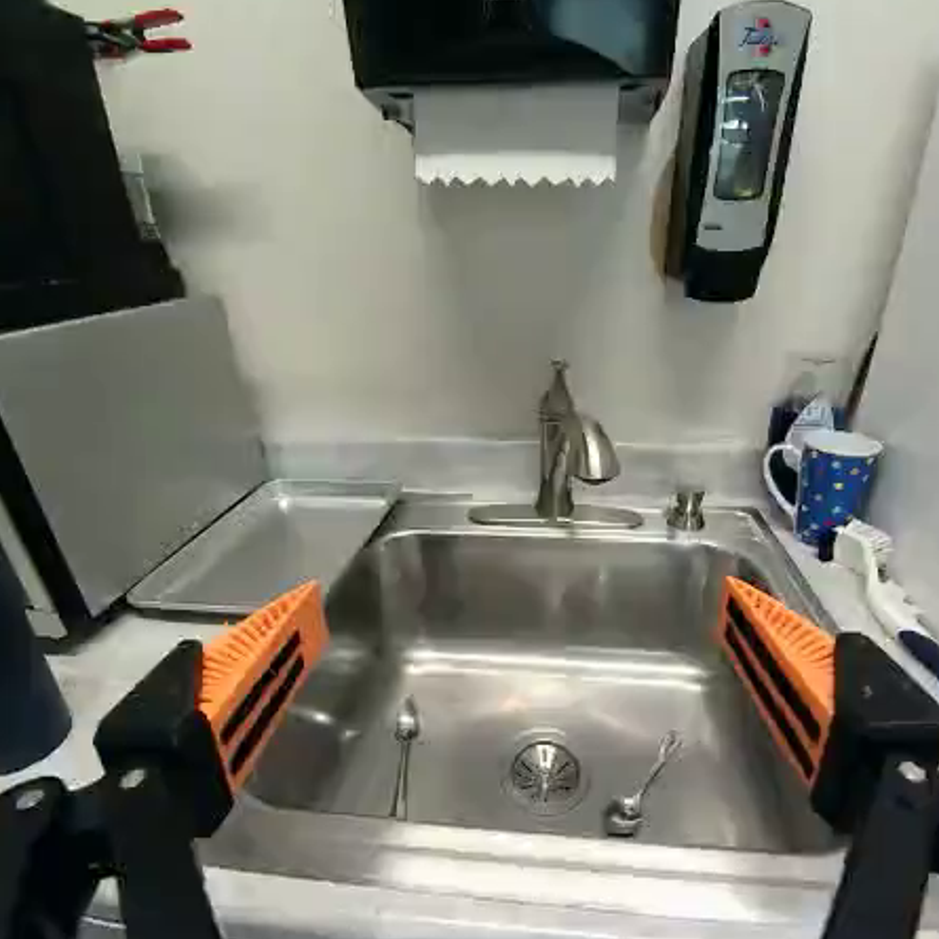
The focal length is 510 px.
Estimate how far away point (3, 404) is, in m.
0.434
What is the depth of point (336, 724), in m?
0.625
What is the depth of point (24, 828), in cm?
9.4
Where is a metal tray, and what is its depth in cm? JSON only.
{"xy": [298, 530], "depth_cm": 75.1}
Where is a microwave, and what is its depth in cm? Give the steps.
Pixel: (68, 448)
Opposite edges: (18, 333), (57, 636)
Size in the image = √((57 − 18)² + (636 − 333)²) = 305 px
Actual size ≈ 29.7 cm
Distance from the camera = focal length × actual size ÷ size in the image = 510 × 29.7 ÷ 305 = 49.7 cm
